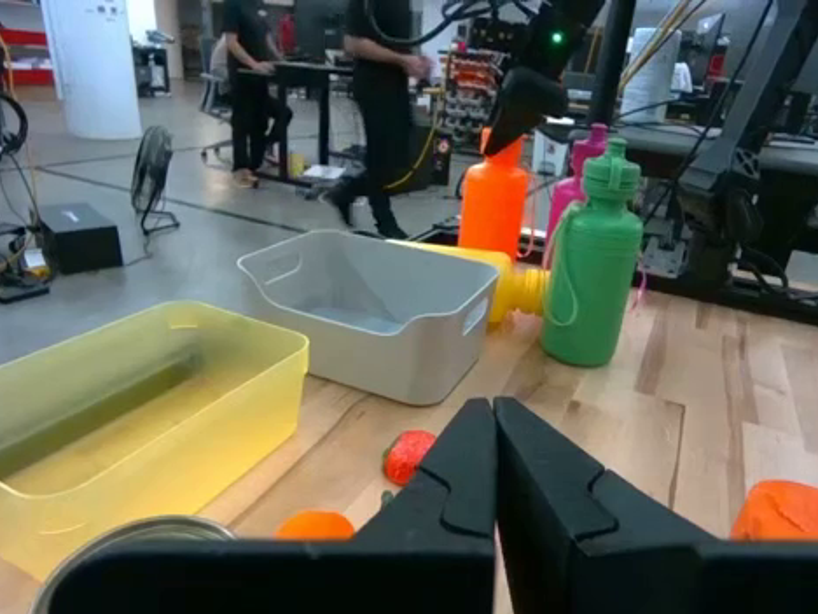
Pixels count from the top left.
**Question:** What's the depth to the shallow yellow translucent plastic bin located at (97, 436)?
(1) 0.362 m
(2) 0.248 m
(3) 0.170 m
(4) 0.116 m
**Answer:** (1)

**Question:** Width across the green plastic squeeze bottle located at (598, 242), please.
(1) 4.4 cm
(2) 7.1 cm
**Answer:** (2)

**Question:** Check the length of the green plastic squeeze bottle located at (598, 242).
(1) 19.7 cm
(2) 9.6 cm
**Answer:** (1)

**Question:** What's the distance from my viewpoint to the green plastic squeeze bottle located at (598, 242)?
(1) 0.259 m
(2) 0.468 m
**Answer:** (2)

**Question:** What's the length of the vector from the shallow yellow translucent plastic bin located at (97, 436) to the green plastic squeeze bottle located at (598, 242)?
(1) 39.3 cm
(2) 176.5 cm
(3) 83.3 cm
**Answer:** (1)

